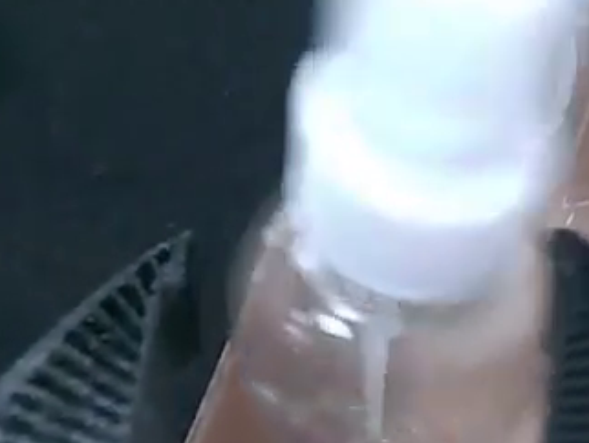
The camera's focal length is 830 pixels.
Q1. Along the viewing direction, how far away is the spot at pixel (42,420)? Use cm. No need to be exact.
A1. 10

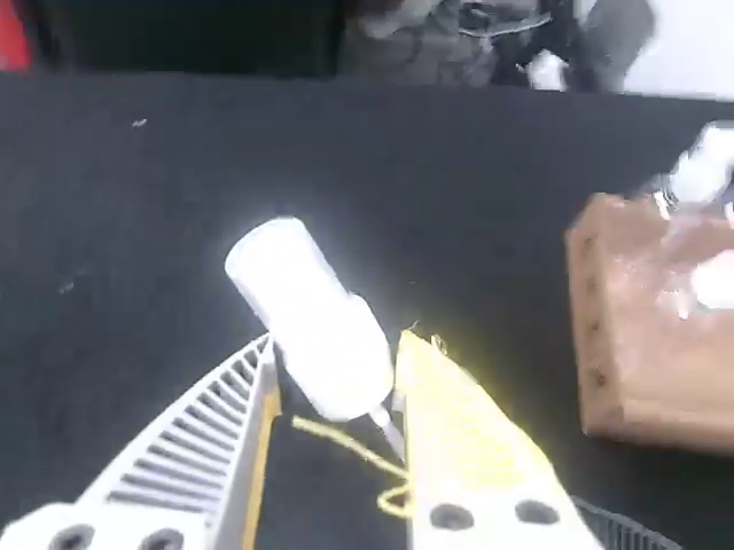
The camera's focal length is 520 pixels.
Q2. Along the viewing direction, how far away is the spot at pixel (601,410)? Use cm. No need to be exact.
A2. 32

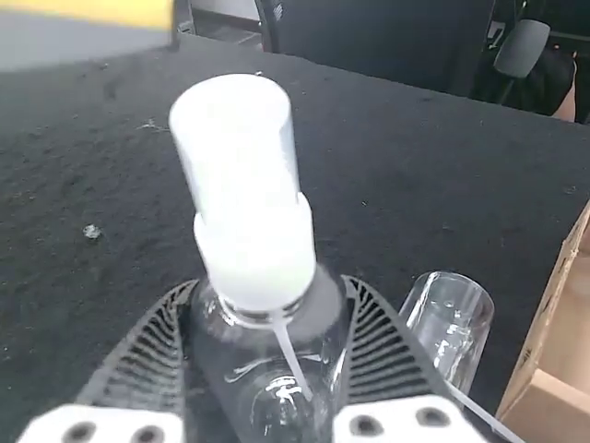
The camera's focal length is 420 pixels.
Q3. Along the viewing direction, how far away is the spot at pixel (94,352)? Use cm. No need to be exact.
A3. 23

